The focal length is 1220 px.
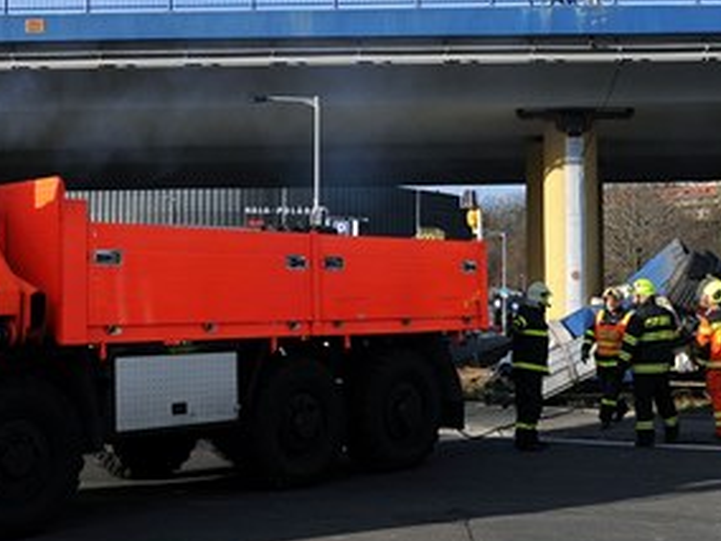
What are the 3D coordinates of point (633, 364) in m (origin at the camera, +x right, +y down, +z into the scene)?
(3.09, 1.06, 13.69)

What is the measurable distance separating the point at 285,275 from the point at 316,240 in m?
0.56

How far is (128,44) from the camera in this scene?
24623mm

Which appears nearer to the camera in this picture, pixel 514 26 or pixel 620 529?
pixel 620 529

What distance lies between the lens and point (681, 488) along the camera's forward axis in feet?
34.9

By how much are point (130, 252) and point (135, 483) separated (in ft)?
10.4

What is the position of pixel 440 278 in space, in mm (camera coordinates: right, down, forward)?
(827, 78, 12547)

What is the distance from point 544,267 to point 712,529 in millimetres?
21457

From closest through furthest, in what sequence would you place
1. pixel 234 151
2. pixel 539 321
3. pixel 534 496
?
1. pixel 534 496
2. pixel 539 321
3. pixel 234 151

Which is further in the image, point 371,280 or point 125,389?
point 371,280

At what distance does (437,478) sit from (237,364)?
2.37 m

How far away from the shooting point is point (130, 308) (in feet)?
31.1

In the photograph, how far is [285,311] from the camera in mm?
10807

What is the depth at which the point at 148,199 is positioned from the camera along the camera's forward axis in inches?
2125

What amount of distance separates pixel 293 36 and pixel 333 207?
97.6 ft

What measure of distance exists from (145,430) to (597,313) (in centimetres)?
875

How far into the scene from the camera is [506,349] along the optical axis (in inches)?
881

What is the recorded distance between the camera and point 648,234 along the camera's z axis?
2661 inches

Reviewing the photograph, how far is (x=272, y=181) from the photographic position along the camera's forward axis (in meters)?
37.2

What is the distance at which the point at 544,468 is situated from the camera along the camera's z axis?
12.1 meters

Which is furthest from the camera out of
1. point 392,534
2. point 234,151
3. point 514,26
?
point 234,151

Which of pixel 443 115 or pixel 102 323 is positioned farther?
pixel 443 115

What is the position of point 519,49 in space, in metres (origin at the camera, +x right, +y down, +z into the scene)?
(3.21, -4.47, 24.46)
